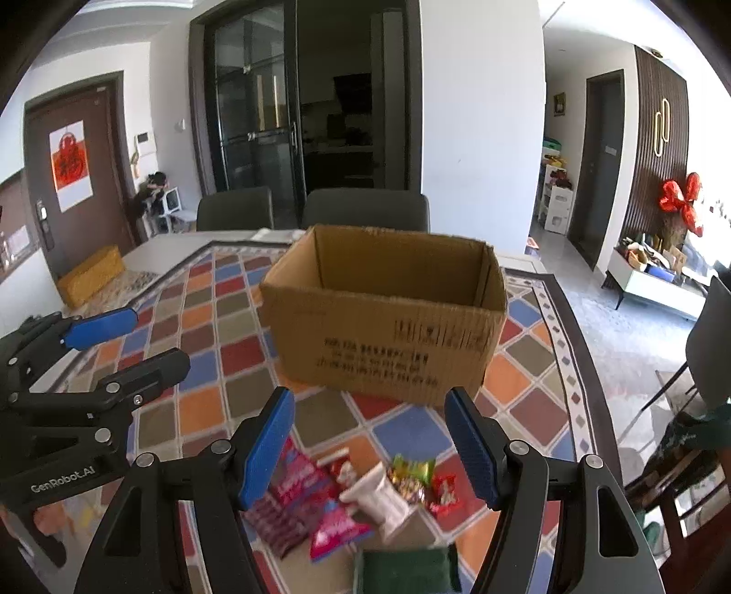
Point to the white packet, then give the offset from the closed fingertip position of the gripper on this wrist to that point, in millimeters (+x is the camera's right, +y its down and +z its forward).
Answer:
(377, 496), offset (6, 119, 76)

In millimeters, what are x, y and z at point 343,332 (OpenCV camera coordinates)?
(-25, 17, 264)

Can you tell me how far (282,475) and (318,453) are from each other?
0.161ft

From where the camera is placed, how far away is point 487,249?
1.018 ft

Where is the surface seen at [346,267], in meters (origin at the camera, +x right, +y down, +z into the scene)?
(-0.032, -0.065, 0.389)

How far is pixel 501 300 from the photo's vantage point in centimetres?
23.4

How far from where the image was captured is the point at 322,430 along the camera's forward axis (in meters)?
0.294

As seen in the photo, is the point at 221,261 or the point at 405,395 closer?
the point at 405,395

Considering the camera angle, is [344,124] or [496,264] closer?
[496,264]

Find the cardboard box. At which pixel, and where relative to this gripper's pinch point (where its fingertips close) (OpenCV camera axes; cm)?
(389, 329), offset (1.6, -2.4, 11.8)

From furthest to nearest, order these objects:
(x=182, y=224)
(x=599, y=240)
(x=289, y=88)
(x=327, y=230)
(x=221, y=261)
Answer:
(x=599, y=240) → (x=182, y=224) → (x=289, y=88) → (x=221, y=261) → (x=327, y=230)

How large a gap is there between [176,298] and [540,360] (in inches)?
28.13

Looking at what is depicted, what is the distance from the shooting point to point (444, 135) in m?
1.120

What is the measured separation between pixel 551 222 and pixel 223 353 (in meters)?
3.665

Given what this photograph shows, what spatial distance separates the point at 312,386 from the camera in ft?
1.130

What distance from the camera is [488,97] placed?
0.935 meters

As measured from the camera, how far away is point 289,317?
271mm

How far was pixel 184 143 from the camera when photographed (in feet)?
4.731

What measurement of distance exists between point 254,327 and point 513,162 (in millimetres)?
1343
